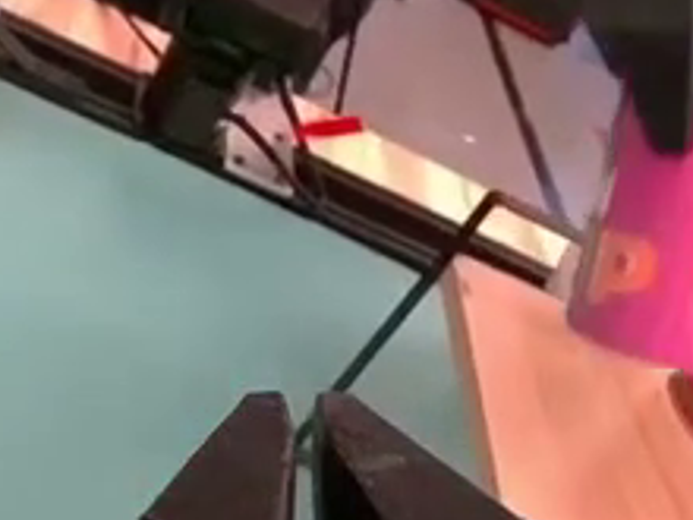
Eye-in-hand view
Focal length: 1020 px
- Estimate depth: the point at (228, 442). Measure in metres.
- 0.091 m
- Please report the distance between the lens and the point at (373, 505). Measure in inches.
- 3.2 in
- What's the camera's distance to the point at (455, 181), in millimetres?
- 876 mm
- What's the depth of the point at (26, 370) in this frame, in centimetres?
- 46.9 cm
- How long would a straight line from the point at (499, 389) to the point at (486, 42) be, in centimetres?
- 388.0 cm
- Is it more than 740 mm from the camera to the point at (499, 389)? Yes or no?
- No
